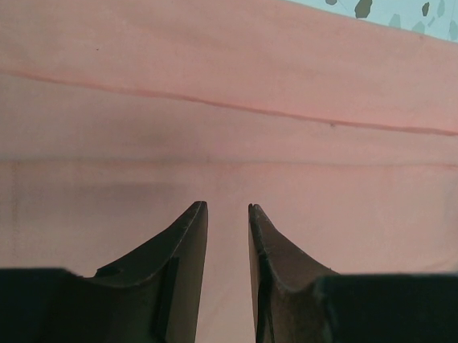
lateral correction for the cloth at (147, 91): left 4.9 centimetres
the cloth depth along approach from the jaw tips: 7.2 centimetres
